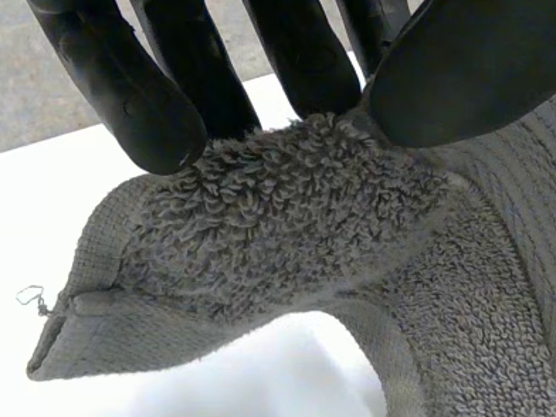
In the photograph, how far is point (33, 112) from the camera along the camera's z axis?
0.614m

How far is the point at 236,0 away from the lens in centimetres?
61.7

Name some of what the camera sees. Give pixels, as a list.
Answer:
- towel (294, 212)

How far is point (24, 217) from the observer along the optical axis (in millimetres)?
448

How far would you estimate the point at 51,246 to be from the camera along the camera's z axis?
0.398 metres

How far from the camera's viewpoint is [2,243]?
1.375 ft

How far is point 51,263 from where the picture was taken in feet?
1.237
